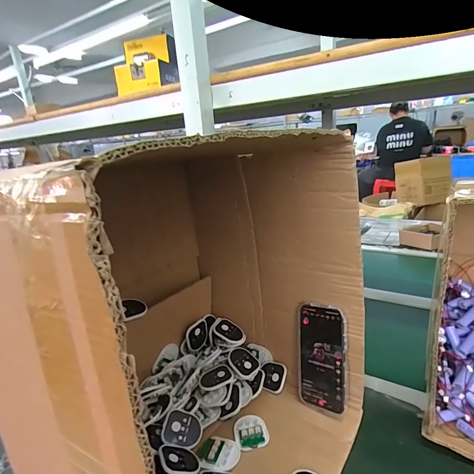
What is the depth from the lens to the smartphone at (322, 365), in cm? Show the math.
Edge pixels: (322, 304), (322, 410)
Real size parallel to the image plane ≈ 16.9 cm
Size in pixels = 410 - 304 = 106 px
Focal length ≈ 330 px
Distance from the camera = focal length × real size / size in pixels = 330 × 16.9 / 106 = 52.6 cm
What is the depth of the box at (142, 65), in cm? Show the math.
Edge pixels: (113, 70), (176, 57)
Real size parallel to the image plane ≈ 15.5 cm
Size in pixels = √((176 - 113)² + (70 - 57)²) = 64 px
Distance from the camera = focal length × real size / size in pixels = 330 × 15.5 / 64 = 79.9 cm
